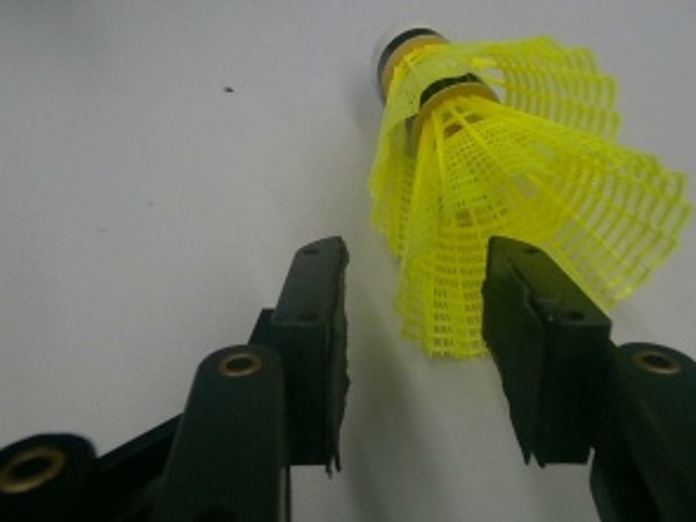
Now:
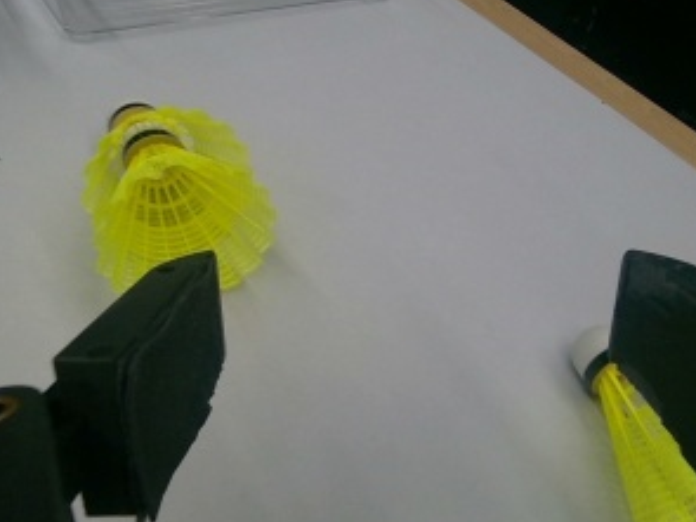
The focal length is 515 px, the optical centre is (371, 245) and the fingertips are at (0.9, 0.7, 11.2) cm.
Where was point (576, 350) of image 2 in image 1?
out of view
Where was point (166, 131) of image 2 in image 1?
[478, 78]
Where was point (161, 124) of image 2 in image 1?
[470, 66]
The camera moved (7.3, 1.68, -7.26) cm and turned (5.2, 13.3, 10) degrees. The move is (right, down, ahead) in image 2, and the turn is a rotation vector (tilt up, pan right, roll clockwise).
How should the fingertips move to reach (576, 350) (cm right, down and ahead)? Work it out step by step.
Same point in image 1: out of view, so can't triangulate
Depth by eye ≈ 22.1 cm
Right of the camera = (x − centre x) × depth / focal length = (576 − 371) × 22.1 / 515 = 8.8 cm
Down from the camera = (y − centre y) × depth / focal length = (350 − 245) × 22.1 / 515 = 4.5 cm
Offset = (right, down, depth) − fingertips = (8.8, 4.5, 22.1) − (0.9, 0.7, 11.2) = (7.9, 3.8, 10.9) cm
Between the fingers? no
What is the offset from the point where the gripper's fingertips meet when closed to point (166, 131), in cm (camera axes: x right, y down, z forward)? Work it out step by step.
Same point in image 1: (478, 78)
Lens distortion: small
Corrected for the turn = (478, 78) rotated by (-5.2, -13.3, -10) degrees = (331, 125)
Disparity in x = 331 − 166 = 165 px
Pixels from centre = 331 − 371 = -40 px
Depth = (focal length × move right − pixels from centre × move ahead) / disparity = (515 × 7.3 − (-40) × (-7.26)) / 165 = (3759.5 − 290.4) / 165 = 3469.1 / 165 = 21.0 cm
Right of the camera = (x − centre x) × depth / focal length = (166 − 371) × 21.0 / 515 = -8.4 cm
Down from the camera = (y − centre y) × depth / focal length = (131 − 245) × 21.0 / 515 = -4.6 cm
Offset = (right, down, depth) − fingertips = (-8.4, -4.6, 21.0) − (0.9, 0.7, 11.2) = (-9.3, -5.3, 9.8) cm
Between the fingers? no
